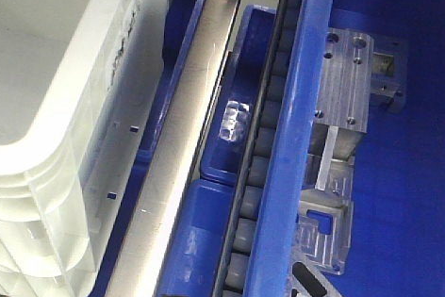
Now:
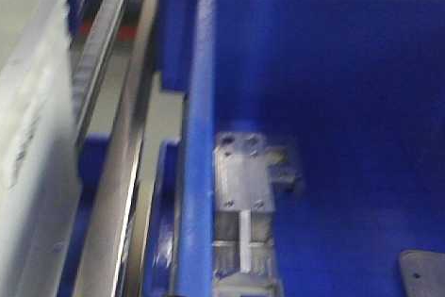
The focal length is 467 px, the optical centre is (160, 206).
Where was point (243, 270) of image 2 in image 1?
[318, 186]
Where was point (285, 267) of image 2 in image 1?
[359, 188]
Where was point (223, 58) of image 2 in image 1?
out of view
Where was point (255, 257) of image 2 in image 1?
[331, 174]
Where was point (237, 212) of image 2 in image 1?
[325, 126]
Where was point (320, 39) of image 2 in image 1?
out of view
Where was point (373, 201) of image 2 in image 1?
out of view
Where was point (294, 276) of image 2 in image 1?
[366, 200]
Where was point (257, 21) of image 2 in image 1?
out of view
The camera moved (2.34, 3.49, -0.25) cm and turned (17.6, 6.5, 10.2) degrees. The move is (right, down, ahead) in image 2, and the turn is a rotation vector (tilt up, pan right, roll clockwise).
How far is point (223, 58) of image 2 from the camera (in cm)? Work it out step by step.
Same point in image 1: out of view, so can't triangulate
Estimated depth ≈ 58.6 cm
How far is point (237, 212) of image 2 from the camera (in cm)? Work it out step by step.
Same point in image 1: (325, 126)
Lens distortion: small
Corrected for the turn = (325, 126) rotated by (-17.6, -6.5, -10.2) degrees = (262, 248)
Shift in y = 248 − 212 = 36 px
Pixels from centre = 248 − 206 = 42 px
Depth = (focal length × move down − pixels from centre × move ahead) ÷ shift = (467 × 3.49 − 42 × (-0.25)) ÷ 36 = (1629.83 − (-10.5)) ÷ 36 = 1640.33 ÷ 36 = 45.6 cm
